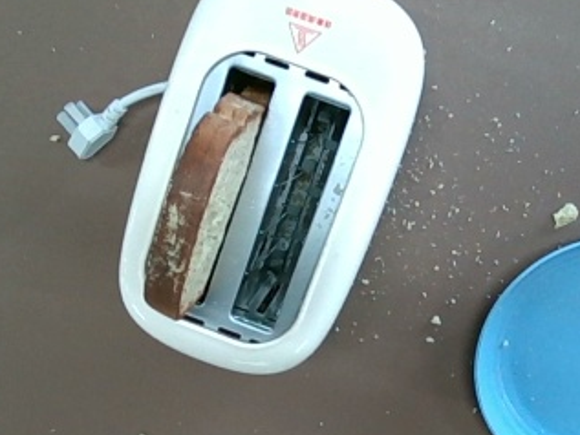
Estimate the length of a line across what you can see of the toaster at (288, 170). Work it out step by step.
Real size: about 12.9 cm
Opposite edges: (154, 126), (385, 203)
Size in the image = sqrt((385 - 154)^2 + (203 - 126)^2) = 243 px
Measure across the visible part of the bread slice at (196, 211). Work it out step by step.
Real size: about 10.9 cm
Opposite edges: (162, 312), (236, 96)
Size in the image = sqrt((236 - 162)^2 + (312 - 96)^2) = 228 px
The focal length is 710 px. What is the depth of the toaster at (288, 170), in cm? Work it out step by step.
Depth = focal length * real size / size in the image = 710 * 12.9 / 243 = 37.7 cm
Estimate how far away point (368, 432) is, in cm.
57.2
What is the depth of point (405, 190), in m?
0.526
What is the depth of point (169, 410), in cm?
58.7
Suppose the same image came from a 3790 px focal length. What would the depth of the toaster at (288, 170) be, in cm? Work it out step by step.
Depth = focal length * real size / size in the image = 3790 * 12.9 / 243 = 201.2 cm
